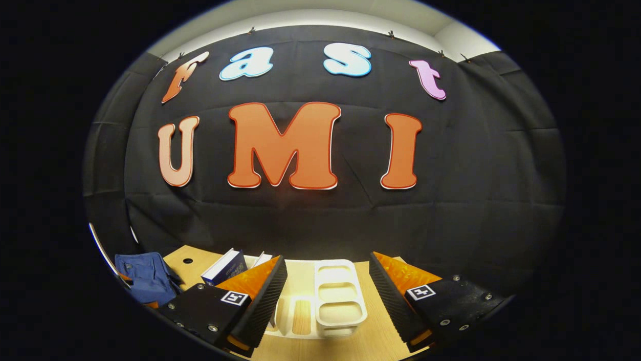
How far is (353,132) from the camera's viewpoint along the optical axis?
19.17 inches

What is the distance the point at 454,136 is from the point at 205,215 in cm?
106.4

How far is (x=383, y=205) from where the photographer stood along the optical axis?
53.6 centimetres

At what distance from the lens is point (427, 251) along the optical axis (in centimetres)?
60.1

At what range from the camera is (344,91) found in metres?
0.467

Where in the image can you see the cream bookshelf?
(336, 297)

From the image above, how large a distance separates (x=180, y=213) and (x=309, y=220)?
55.7cm

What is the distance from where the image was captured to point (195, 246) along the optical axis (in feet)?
1.792

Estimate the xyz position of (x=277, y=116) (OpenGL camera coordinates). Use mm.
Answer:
(-124, 217, -454)

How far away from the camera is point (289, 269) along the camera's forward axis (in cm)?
33.9

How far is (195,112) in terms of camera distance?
434 millimetres

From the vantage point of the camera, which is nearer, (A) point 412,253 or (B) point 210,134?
(B) point 210,134

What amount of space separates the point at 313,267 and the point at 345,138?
0.409 m

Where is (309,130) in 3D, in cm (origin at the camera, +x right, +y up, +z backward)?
(-3.0, 16.5, -46.5)

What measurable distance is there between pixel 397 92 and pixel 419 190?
413 millimetres

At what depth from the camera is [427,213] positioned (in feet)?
1.857

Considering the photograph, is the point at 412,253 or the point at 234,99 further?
the point at 412,253
